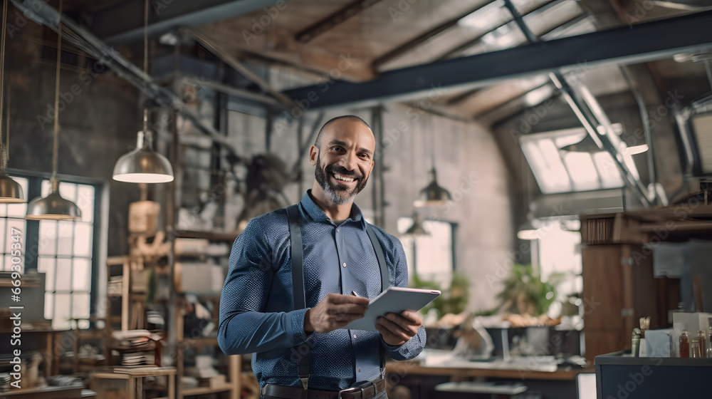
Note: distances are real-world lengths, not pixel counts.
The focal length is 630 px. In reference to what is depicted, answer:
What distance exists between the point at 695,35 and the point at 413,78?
3.13 m

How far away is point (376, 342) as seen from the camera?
212cm

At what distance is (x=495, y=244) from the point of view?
12.6 metres

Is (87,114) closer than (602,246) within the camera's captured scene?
No

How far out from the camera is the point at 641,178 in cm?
1010

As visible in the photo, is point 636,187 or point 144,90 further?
point 636,187

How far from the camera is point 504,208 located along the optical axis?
41.5ft

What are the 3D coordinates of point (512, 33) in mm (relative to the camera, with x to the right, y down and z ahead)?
(2439, -2571, 9781)

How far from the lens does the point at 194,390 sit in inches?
273

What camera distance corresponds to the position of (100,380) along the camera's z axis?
5973 millimetres

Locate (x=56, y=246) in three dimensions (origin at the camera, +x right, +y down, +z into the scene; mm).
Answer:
(-2858, 452, 6012)

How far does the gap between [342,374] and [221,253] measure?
20.0 feet

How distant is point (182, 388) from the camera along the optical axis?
22.9 feet

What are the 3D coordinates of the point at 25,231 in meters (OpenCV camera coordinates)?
(-2.80, 0.27, 5.33)

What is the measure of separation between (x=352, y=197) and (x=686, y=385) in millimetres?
2488

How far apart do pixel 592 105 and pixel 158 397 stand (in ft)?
26.4

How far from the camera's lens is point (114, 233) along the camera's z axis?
274 inches

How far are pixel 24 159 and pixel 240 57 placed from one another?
3.68 meters

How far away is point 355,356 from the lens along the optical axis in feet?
6.66

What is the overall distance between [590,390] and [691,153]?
12.9 feet

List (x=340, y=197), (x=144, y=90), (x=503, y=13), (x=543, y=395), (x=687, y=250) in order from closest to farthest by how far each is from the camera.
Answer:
(x=340, y=197)
(x=687, y=250)
(x=543, y=395)
(x=144, y=90)
(x=503, y=13)

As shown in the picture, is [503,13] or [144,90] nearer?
[144,90]

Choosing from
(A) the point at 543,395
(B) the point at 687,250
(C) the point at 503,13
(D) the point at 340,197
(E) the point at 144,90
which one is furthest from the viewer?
(C) the point at 503,13
